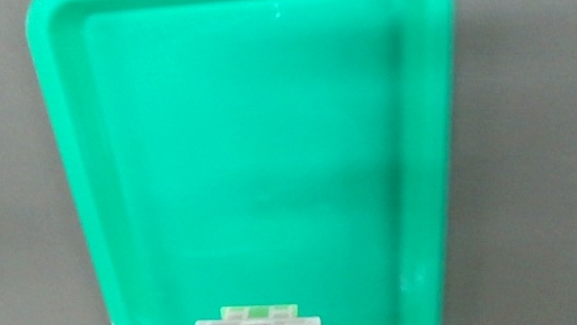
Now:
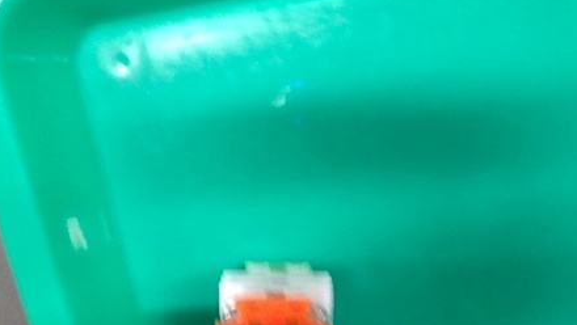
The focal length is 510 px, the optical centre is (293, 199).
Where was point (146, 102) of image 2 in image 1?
[118, 52]
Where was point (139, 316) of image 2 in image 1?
[115, 160]
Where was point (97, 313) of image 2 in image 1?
[94, 155]
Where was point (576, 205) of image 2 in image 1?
[329, 117]
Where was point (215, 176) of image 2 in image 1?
[153, 91]
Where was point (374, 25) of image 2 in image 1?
[230, 23]
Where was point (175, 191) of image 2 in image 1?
[133, 98]
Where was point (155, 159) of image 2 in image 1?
[123, 80]
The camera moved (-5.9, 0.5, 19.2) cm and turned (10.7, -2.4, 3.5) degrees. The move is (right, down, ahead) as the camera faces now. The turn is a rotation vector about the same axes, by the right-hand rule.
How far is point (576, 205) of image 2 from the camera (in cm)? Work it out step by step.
In image 1: (329, 117)
Lens distortion: small
With the camera's turn undone = (329, 117) rotated by (-10.7, 2.4, -3.5) degrees = (348, 210)
Shift in x = 348 − 576 = -228 px
Pixels from centre = 348 − 293 = 55 px
Depth = (focal length × move right − pixels from centre × move ahead) ÷ shift = (510 × (-5.9) − 55 × 19.2) ÷ (-228) = (-3009 − 1056) ÷ (-228) = -4065 ÷ (-228) = 17.8 cm
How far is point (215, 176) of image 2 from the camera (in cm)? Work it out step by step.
In image 1: (153, 91)
Lens distortion: small
With the camera's turn undone = (153, 91) rotated by (-10.7, 2.4, -3.5) degrees = (175, 196)
Shift in x = 175 − 215 = -40 px
Pixels from centre = 175 − 293 = -118 px
Depth = (focal length × move right − pixels from centre × move ahead) ÷ shift = (510 × (-5.9) − (-118) × 19.2) ÷ (-40) = (-3009 − (-2265.6)) ÷ (-40) = -743.4 ÷ (-40) = 18.6 cm
